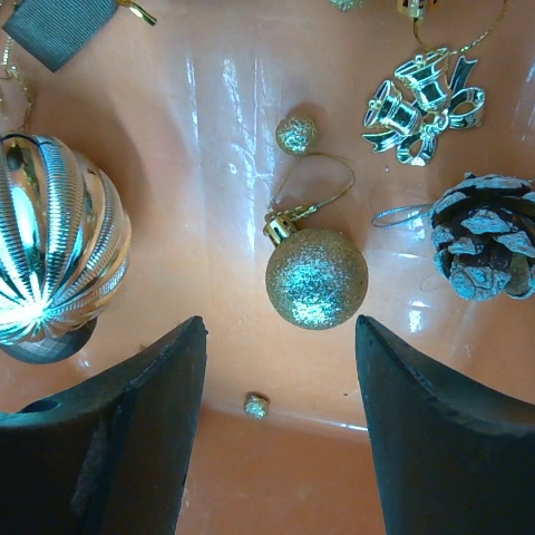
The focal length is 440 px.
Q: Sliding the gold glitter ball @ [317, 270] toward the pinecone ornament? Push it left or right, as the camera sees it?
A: Right.
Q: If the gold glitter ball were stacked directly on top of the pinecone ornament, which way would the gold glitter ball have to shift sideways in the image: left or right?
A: Right.
